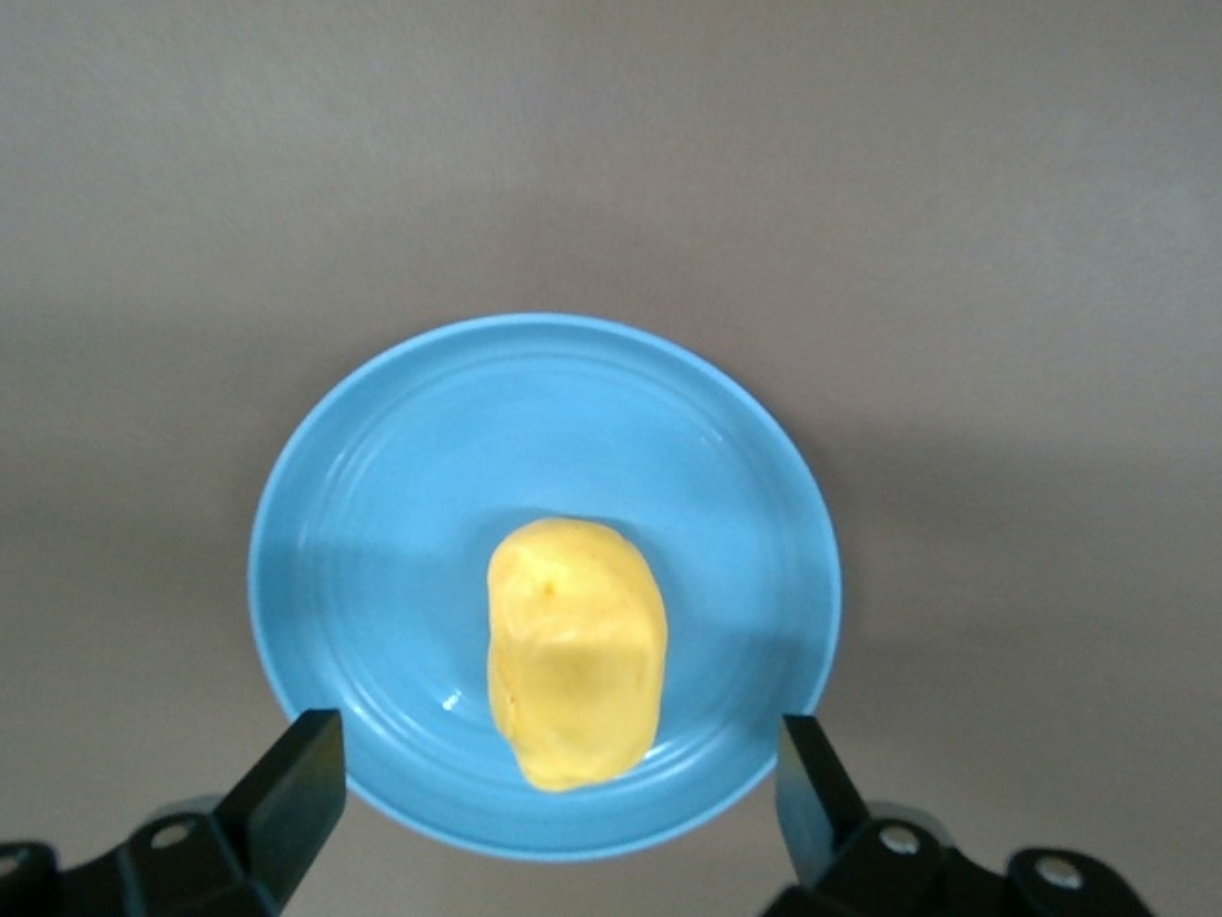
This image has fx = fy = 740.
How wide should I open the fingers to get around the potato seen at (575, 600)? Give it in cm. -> ~5.6 cm
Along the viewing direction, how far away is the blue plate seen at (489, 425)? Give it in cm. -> ~25.1 cm
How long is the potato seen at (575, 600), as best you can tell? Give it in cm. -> ~8.4 cm
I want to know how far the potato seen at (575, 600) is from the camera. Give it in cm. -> ~22.7 cm
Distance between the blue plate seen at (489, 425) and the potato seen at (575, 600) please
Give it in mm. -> ~67 mm
